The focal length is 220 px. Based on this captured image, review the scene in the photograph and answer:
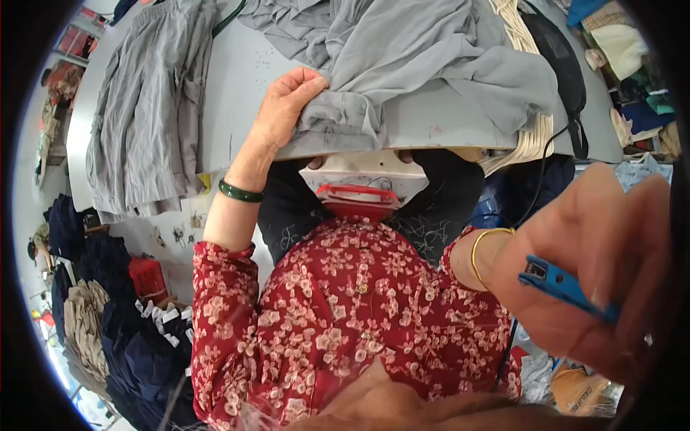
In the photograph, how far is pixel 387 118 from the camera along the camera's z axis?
0.298m

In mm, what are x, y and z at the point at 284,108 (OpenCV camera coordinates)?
(-76, -116, 227)

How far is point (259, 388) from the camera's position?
13.8 centimetres

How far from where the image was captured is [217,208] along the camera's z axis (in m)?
0.256

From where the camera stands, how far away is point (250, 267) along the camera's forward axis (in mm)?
301

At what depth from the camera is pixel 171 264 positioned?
3.740 ft

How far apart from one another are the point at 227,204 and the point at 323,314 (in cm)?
18.0

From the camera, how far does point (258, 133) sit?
0.236 metres

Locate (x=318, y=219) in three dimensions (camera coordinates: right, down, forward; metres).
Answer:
(-0.070, 0.023, 0.476)

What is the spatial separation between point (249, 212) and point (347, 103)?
19.2cm

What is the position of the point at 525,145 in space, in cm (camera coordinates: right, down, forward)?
(30.6, -11.2, 28.3)

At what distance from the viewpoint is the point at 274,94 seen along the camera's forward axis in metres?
0.226

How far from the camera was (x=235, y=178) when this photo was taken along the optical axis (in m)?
0.255

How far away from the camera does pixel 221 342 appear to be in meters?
0.171
